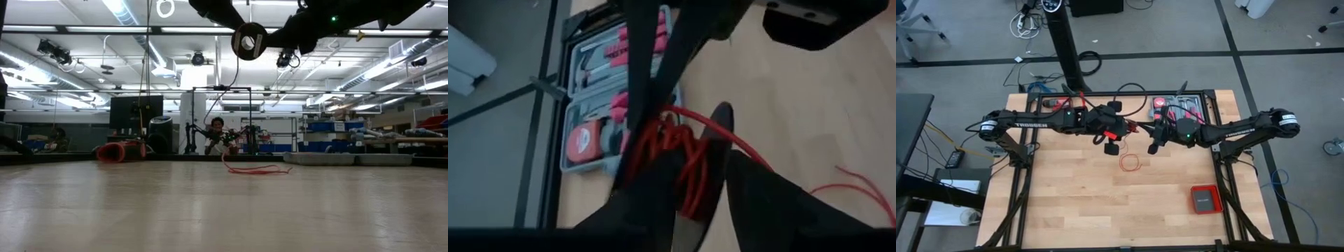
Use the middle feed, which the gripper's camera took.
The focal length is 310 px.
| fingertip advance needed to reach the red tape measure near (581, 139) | 32.2 cm |
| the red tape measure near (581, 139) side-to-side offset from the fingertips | left 14.9 cm |
